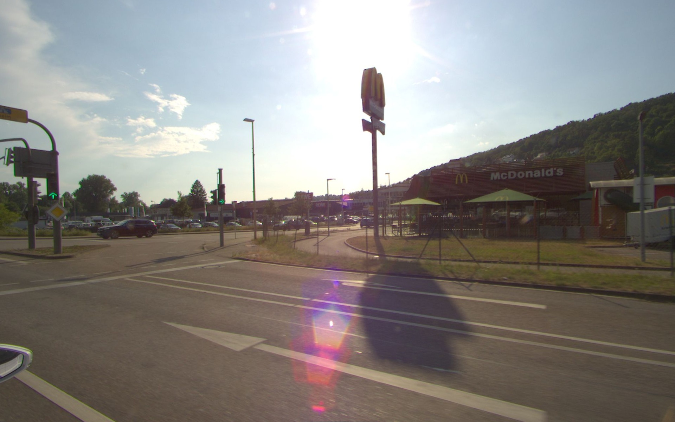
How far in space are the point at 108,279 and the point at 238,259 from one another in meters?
4.78

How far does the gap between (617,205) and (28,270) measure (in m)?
26.8

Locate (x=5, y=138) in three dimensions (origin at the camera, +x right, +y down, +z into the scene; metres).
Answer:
(-17.89, -4.09, 18.58)

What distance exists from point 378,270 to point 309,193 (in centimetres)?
6438

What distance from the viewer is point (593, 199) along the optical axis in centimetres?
2286

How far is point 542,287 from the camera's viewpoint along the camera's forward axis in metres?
7.36

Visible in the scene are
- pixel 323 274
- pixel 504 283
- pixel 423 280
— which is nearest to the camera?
pixel 504 283

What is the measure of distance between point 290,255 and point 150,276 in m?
5.00

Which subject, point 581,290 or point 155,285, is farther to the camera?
point 155,285

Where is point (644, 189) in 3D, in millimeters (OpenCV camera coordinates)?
(10377, -925, 11689)

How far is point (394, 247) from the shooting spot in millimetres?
18858

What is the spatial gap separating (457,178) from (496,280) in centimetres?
2656

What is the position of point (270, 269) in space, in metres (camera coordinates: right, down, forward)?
(-2.02, 1.51, 10.42)

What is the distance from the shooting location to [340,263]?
10691 mm

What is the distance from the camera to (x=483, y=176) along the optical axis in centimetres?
3226

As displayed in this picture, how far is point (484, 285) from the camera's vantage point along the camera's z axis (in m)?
7.86

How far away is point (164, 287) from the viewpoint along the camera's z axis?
25.4ft

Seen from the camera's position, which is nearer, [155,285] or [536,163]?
[155,285]

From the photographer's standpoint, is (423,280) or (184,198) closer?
(423,280)

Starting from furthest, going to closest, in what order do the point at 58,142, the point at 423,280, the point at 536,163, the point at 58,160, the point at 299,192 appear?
the point at 299,192
the point at 536,163
the point at 58,160
the point at 58,142
the point at 423,280

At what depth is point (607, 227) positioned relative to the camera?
2049 centimetres

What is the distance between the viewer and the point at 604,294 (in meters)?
6.82

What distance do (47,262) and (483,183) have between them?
31.0 meters
